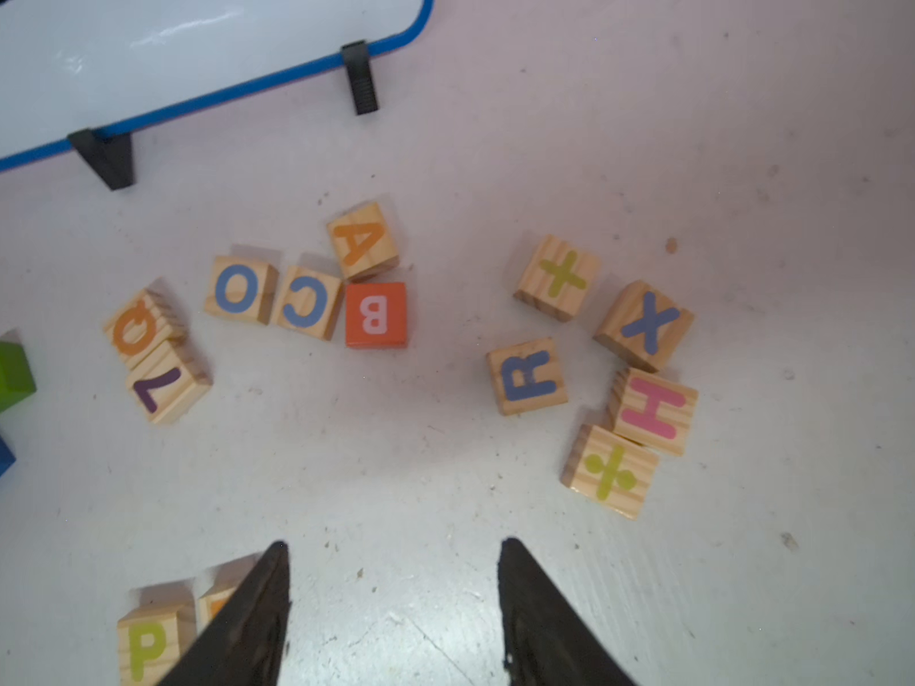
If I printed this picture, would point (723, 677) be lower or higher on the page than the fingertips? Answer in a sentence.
In the picture, point (723, 677) appears lower than the fingertips.
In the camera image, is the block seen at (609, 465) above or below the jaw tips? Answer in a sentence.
The block seen at (609, 465) appears above the jaw tips in the camera image.
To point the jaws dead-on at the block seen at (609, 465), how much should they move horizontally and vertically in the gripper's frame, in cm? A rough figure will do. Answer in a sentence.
To center the block seen at (609, 465) on the tool axis, the gripper moves 9cm to the right and 4cm down.
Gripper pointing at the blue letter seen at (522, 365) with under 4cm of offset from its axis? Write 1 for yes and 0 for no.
0
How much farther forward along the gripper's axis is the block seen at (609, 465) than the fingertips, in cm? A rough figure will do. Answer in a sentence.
For the fingertips to be even with the block seen at (609, 465), the arm must advance 7cm.
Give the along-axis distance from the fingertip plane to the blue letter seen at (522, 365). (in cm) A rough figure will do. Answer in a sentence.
Along the gripper's pointing direction, the blue letter seen at (522, 365) lies ahead of the fingertips by 10cm.
